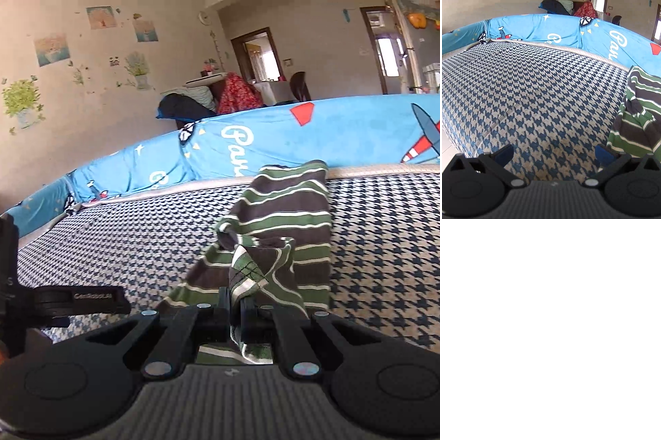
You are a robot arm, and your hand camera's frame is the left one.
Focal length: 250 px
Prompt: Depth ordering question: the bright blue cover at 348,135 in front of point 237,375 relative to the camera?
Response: No

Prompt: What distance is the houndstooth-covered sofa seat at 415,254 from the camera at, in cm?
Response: Around 22.6 centimeters

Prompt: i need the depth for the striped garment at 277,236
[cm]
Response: Around 34.4 centimeters

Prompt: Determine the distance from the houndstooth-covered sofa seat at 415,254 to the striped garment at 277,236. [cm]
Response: Around 18.9 centimeters

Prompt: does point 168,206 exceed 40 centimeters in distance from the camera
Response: Yes

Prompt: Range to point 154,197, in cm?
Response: Around 75.2 centimeters

